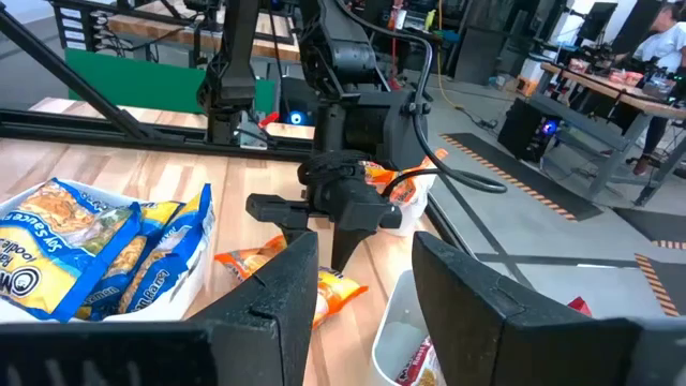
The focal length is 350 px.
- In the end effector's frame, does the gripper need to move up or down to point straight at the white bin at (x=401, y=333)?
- down
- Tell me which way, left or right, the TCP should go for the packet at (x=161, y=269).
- left
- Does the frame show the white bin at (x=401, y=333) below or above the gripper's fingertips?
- below
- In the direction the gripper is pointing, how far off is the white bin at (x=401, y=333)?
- 22.2 centimeters
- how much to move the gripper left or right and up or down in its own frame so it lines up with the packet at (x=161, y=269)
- left: 15.1 centimeters and down: 9.7 centimeters
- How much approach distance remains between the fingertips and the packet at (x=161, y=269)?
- 13.9 centimeters
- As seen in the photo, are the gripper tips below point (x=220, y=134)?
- yes
